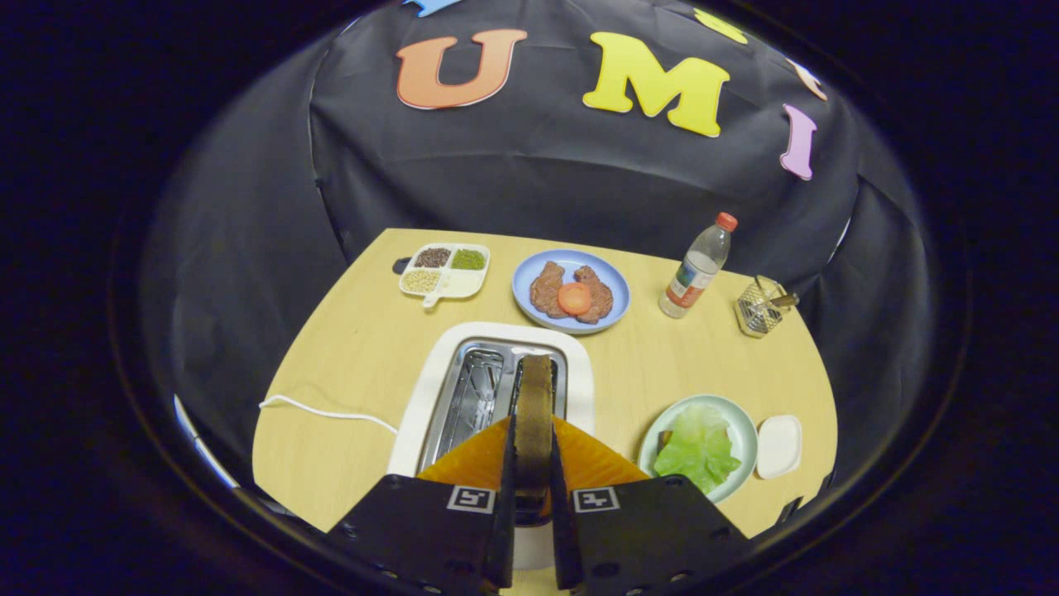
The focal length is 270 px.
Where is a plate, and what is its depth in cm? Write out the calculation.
Location: (567, 259)
Opposite edges: (513, 291), (629, 291)
Size in the image = 629 - 513 = 116 px
Real size ≈ 20.3 cm
Depth = focal length * real size / size in the image = 270 * 20.3 / 116 = 47.2 cm
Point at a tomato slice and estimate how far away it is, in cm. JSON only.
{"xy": [575, 296], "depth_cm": 42.1}
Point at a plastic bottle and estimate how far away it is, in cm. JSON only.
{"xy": [707, 253], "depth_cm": 33.9}
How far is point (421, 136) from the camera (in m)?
0.45
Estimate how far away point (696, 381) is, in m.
0.35
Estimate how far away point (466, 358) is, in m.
0.18
